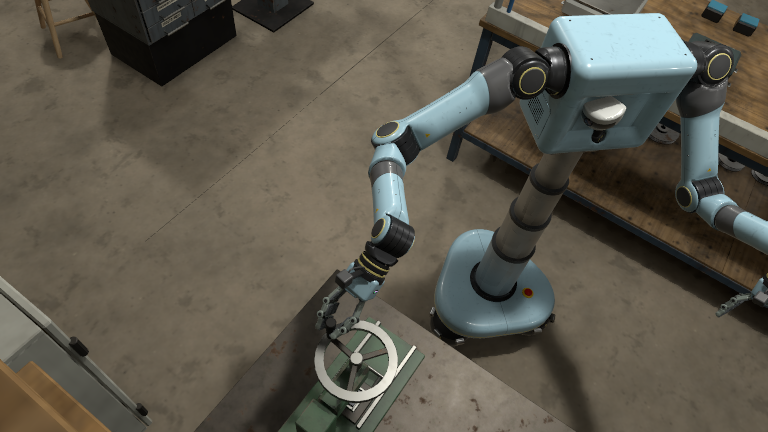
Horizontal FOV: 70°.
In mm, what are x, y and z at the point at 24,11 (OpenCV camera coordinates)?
(-2194, -1248, 3344)

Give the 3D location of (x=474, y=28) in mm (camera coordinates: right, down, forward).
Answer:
(604, -1252, 3657)

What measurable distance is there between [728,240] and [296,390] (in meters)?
2.17

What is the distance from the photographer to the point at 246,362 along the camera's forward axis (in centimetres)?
225.8

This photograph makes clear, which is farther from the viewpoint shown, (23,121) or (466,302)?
(23,121)

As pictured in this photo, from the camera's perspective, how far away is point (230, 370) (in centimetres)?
223.4

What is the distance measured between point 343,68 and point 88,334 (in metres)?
1.99

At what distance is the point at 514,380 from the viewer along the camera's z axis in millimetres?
2319

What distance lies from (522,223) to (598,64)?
71.9 cm

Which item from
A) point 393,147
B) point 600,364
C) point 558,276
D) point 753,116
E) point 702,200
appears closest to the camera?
point 393,147

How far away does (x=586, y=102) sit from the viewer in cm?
131.9

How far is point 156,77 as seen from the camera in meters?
3.05

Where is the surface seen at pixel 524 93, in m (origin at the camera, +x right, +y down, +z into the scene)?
(0.324, -0.282, 1.262)

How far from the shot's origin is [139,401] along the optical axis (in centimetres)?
213.4

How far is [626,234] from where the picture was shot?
9.210ft

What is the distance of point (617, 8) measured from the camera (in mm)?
2251

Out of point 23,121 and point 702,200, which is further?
point 23,121

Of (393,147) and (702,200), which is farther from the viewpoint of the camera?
(702,200)

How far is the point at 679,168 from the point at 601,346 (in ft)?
3.33

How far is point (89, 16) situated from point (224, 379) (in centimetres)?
224.8

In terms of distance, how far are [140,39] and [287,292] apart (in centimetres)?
155.8

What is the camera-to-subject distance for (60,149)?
2783 mm

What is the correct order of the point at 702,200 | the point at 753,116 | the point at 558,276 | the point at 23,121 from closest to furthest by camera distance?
the point at 702,200 < the point at 753,116 < the point at 558,276 < the point at 23,121
